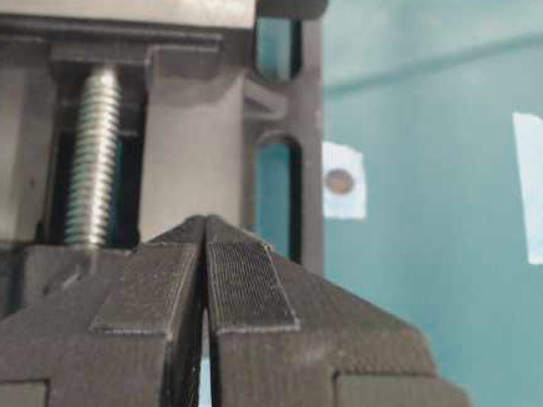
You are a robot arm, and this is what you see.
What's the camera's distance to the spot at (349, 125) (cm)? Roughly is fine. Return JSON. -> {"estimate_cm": 30}
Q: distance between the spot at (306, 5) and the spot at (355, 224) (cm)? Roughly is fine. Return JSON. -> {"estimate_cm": 8}
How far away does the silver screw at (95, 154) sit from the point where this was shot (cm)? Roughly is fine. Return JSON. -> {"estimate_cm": 24}
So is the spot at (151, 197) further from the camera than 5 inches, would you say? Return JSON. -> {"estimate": true}
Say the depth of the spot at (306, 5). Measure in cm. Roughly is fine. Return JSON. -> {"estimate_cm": 27}
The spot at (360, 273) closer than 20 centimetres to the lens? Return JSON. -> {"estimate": false}
